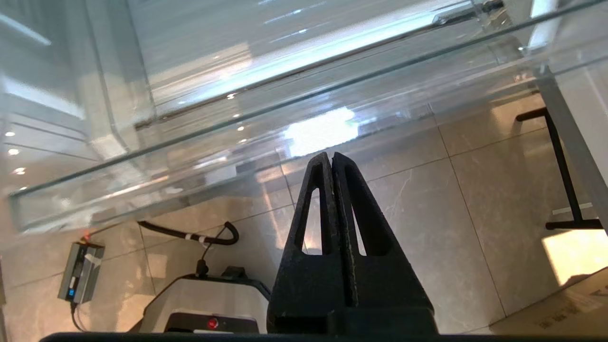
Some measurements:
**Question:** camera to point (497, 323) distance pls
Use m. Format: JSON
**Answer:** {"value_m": 1.069}

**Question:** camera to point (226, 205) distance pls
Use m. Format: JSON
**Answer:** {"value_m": 1.248}

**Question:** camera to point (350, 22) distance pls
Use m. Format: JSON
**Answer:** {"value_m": 0.339}

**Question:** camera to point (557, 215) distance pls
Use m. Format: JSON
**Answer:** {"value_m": 1.078}

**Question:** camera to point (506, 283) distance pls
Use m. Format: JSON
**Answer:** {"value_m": 1.085}

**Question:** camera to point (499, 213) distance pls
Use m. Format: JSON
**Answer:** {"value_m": 1.100}

